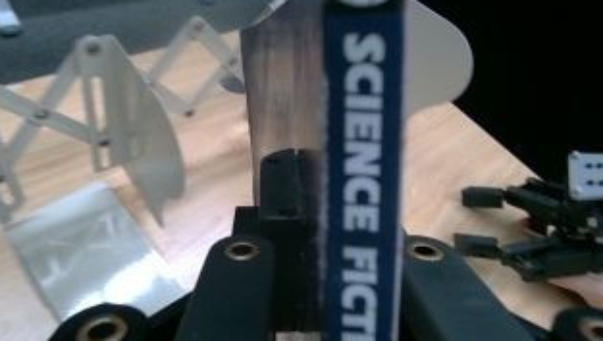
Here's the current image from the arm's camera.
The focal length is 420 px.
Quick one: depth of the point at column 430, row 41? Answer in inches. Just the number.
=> 14.3
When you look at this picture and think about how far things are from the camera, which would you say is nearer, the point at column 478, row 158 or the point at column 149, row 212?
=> point at column 149, row 212
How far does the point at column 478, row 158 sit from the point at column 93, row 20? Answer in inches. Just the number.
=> 56.6
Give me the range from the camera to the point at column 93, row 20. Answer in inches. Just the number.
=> 57.0
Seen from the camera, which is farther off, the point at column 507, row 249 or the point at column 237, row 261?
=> point at column 507, row 249
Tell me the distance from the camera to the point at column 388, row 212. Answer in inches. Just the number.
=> 2.0
